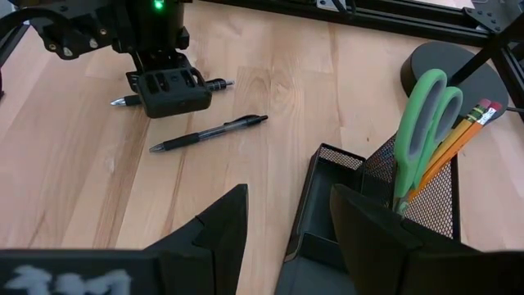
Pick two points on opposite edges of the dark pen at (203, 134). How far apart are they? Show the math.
Physical size ≈ 14.0 cm
Edges: (150, 151), (266, 115)
Size in pixels = √((266 − 150)² + (151 − 115)²) = 121 px
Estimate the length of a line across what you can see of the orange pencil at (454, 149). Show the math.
Physical size ≈ 10.2 cm
Edges: (409, 197), (498, 103)
Size in pixels = √((498 − 409)² + (197 − 103)²) = 129 px
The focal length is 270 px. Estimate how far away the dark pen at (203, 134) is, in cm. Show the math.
Distance = focal length × physical size / size in pixels = 270 × 14.0 / 121 = 31.2 cm
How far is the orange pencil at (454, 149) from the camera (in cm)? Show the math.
Distance = focal length × physical size / size in pixels = 270 × 10.2 / 129 = 21.3 cm
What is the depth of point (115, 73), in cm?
33.2
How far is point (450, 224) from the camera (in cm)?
20.3
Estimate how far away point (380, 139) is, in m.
0.347
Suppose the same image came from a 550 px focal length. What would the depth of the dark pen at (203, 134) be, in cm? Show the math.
Distance = focal length × physical size / size in pixels = 550 × 14.0 / 121 = 63.6 cm
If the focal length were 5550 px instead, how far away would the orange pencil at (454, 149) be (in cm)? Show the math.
Distance = focal length × physical size / size in pixels = 5550 × 10.2 / 129 = 438.8 cm
